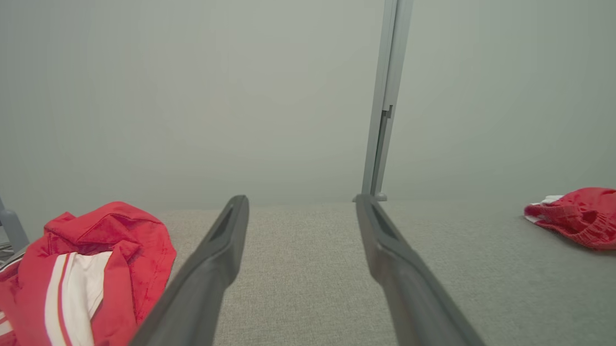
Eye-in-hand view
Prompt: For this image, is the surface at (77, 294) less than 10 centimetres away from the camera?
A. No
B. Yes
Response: A

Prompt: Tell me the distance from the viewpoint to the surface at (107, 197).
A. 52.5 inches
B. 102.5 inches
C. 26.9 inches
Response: C

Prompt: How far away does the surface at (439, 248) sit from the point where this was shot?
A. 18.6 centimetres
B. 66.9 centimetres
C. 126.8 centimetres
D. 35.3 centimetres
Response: D

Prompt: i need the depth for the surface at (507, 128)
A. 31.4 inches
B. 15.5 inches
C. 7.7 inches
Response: A

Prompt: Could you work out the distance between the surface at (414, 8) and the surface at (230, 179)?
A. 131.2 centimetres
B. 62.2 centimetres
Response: B

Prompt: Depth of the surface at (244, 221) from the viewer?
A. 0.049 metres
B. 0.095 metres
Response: B

